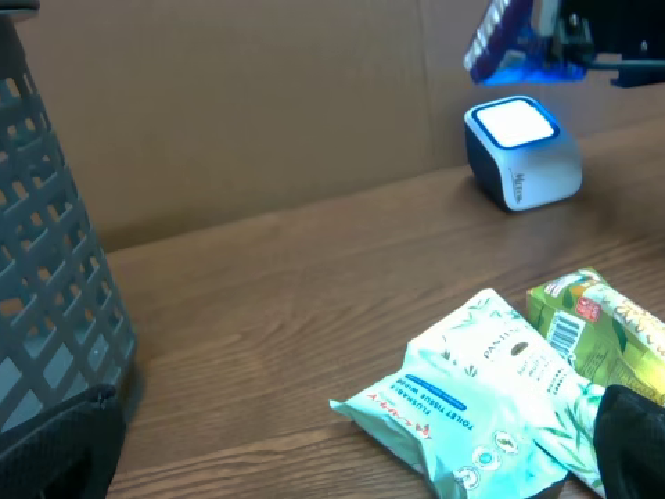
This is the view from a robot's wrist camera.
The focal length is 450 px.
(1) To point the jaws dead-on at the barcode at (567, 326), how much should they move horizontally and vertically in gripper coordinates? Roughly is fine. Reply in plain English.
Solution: In the gripper's frame, pointing the fingers straight at the barcode at (567, 326) calls for a shift of 14cm to the right and 10cm down.
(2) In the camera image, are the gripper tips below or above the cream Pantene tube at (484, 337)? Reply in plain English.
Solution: In the camera image, the gripper tips are below the cream Pantene tube at (484, 337).
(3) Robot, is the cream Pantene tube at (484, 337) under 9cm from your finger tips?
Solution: no
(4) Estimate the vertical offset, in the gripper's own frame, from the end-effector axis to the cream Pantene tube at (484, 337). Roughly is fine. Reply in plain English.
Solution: The up/down offset of the cream Pantene tube at (484, 337) from the tool axis, in the gripper's frame, is 11cm down.
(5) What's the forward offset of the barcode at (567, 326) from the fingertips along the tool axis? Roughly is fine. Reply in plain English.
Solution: Projected onto the approach axis, the distance from the fingertips to the barcode at (567, 326) comes to 17cm.
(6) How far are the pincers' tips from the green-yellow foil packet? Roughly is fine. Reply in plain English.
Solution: From the end effector fingertips to the green-yellow foil packet it is 22cm.
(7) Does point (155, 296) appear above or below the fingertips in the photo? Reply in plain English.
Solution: Point (155, 296) appears above the fingertips in the photo.
